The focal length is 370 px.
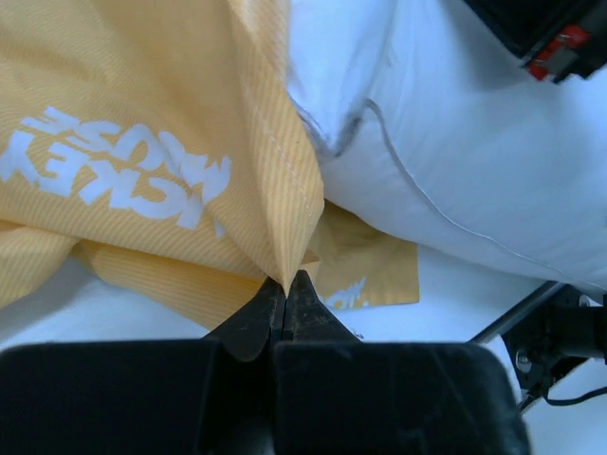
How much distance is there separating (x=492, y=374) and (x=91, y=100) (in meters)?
0.24

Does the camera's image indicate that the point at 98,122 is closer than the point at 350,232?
Yes

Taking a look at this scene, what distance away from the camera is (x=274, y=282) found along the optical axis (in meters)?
0.12

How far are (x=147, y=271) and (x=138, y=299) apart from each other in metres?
0.06

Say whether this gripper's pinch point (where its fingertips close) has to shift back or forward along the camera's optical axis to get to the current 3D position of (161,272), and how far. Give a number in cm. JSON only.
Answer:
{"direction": "forward", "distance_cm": 6.2}

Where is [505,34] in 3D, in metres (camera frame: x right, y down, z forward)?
(0.078, -0.078, 0.144)

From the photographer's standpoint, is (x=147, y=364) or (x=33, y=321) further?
(x=33, y=321)

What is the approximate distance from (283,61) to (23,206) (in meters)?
0.15

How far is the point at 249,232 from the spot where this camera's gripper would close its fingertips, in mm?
23

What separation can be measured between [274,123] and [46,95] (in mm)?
161

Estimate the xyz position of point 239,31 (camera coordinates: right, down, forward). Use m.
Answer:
(-0.023, -0.069, 0.127)

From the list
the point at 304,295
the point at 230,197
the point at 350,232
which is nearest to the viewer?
the point at 304,295

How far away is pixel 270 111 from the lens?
0.415 ft

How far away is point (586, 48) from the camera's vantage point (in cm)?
12.6

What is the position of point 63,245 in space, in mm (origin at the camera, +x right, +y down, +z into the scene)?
(-131, 7, 199)

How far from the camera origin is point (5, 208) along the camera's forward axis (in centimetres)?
18.5

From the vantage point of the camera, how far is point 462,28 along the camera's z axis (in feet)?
0.54

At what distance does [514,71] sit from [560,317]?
407 mm

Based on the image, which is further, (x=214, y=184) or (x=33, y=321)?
(x=33, y=321)

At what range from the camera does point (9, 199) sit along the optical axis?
0.601ft

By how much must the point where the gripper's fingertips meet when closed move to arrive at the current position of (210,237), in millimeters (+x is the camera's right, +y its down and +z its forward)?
(-40, -14, 27)

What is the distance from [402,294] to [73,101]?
1.042ft

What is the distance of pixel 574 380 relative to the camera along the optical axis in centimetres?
50.4

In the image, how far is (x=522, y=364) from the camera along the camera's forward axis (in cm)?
45.1

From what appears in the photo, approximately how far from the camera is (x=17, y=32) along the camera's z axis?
0.21 meters

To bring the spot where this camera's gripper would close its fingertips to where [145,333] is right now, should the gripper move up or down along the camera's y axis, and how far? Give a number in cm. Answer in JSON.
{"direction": "down", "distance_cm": 5.5}

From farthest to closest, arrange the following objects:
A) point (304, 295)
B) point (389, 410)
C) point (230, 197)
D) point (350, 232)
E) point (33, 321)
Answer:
1. point (350, 232)
2. point (33, 321)
3. point (230, 197)
4. point (304, 295)
5. point (389, 410)
